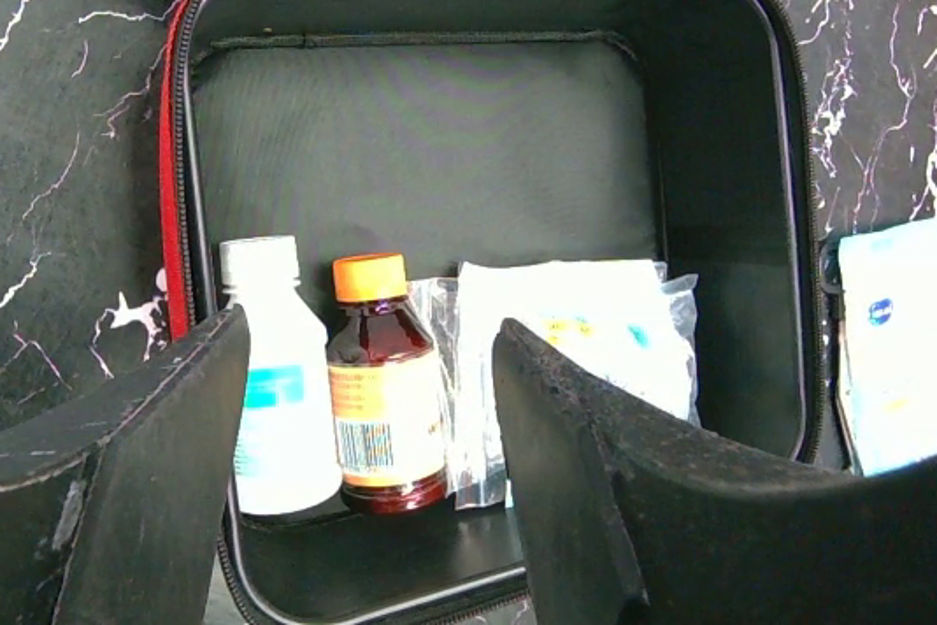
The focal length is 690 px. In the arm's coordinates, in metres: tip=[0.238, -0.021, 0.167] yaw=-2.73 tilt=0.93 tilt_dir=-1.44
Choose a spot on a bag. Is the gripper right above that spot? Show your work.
Bag: at (486, 41)
Where the gripper would land: (265, 296)
Gap right in the image ≈ 0.108 m
Gap up in the image ≈ 0.115 m
Image right, in the arm's axes = (cos(yaw), sin(yaw)) = (cos(-2.73), sin(-2.73)) = (-0.916, -0.400)
Image up, in the arm's axes = (-sin(yaw), cos(yaw)) = (0.400, -0.916)
Move = gap right × image right + gap up × image up = 0.108 × (-0.916, -0.400) + 0.115 × (0.400, -0.916) = (-0.053, -0.149) m
Target = tip + move = (0.238, -0.021) + (-0.053, -0.149) = (0.185, -0.170) m
Length of the move = √((-0.053)² + (-0.149)²) = 0.158 m
Lined up (within 0.02 m)? 0.158 ≥ 0.02, so no
